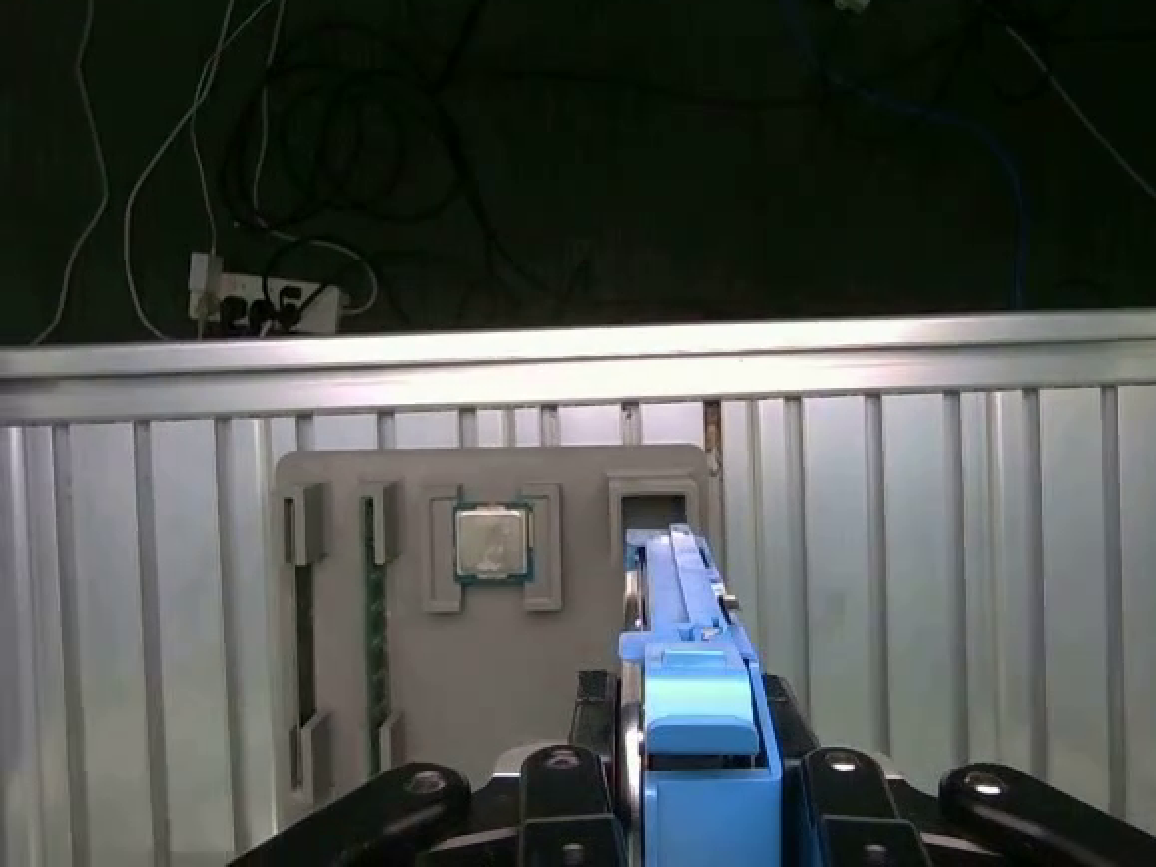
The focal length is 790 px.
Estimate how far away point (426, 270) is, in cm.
121.8
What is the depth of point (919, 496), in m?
0.393
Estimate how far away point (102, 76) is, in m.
1.219
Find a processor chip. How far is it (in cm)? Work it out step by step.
Pixel: (494, 532)
Edge pixels: (493, 506), (493, 580)
Apparent span = 580 − 506 = 74 px
Actual span ≈ 3.5 cm
Distance = focal length × actual span ÷ apparent span = 790 × 3.5 ÷ 74 = 37.4 cm
